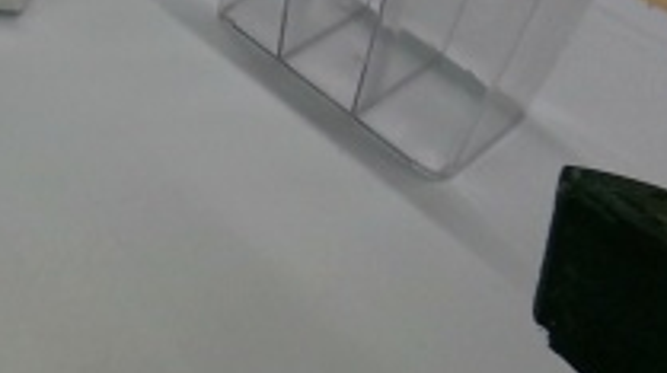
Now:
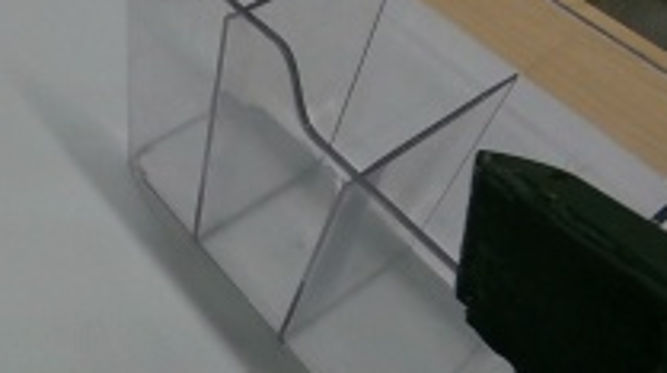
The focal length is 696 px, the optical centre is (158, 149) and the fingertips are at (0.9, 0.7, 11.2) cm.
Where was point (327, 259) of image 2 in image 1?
[380, 60]
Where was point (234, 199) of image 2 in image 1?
[307, 30]
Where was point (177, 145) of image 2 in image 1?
[258, 0]
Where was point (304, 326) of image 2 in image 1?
[370, 105]
